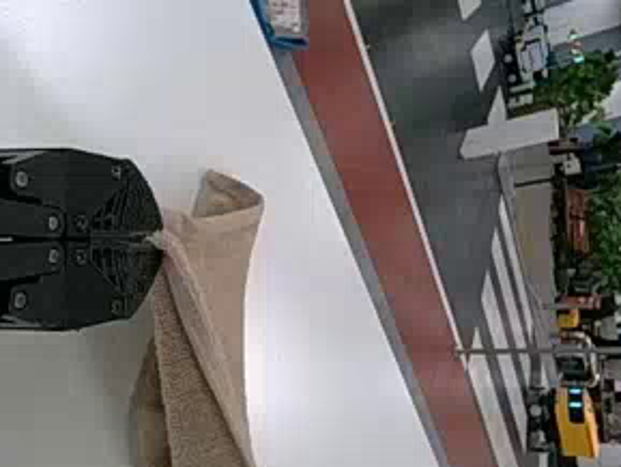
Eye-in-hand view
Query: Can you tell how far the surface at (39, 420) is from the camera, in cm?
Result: 26.7
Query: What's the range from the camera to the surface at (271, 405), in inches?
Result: 17.2
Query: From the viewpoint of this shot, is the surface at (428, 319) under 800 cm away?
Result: Yes
